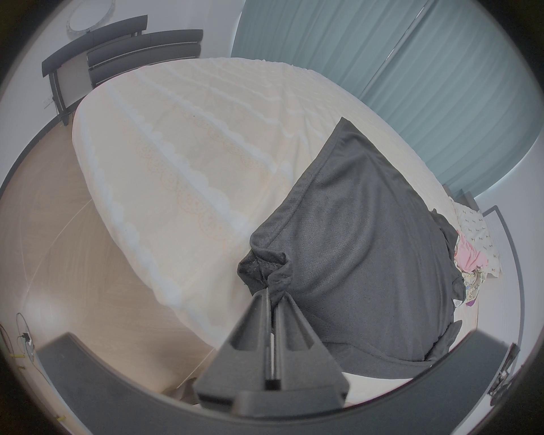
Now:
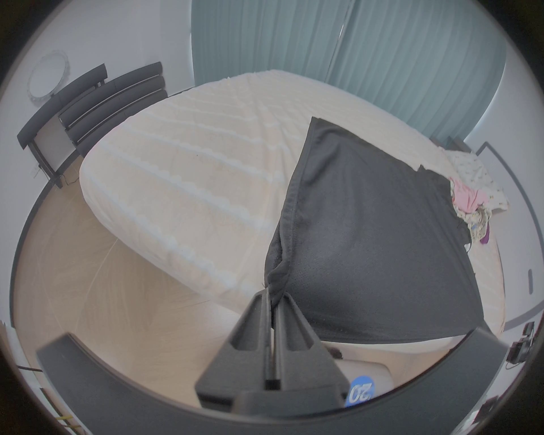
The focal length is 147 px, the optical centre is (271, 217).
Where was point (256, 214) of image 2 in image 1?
[238, 209]
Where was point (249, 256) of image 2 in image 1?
[208, 268]
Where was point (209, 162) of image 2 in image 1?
[203, 127]
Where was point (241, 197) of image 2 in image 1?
[226, 180]
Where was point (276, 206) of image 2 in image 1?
[270, 206]
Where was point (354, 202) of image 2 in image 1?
[371, 231]
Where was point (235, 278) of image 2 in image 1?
[181, 294]
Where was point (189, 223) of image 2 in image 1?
[146, 195]
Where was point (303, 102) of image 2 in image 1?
[334, 106]
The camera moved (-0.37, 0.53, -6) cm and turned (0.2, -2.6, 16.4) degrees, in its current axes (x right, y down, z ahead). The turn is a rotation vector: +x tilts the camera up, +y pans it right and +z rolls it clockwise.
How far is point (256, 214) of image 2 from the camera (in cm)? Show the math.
Match in image 1: (238, 209)
Lens distortion: small
Without the rotation = (238, 209) rotated by (-0.2, 2.6, -16.4) degrees = (244, 218)
Disparity in x = 244 - 256 = -12 px
Pixels from centre = 244 - 271 = -27 px
Depth = (focal length × move right - pixels from centre × move ahead) / disparity = (147 × (-0.37) - (-27) × (-6)) / (-12) = (-54.39 - 162) / (-12) = -216.39 / (-12) = 18.0 cm
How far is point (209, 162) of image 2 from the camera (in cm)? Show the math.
Match in image 1: (203, 127)
Lens distortion: too large to triangulate
Estimated depth ≈ 22.1 cm
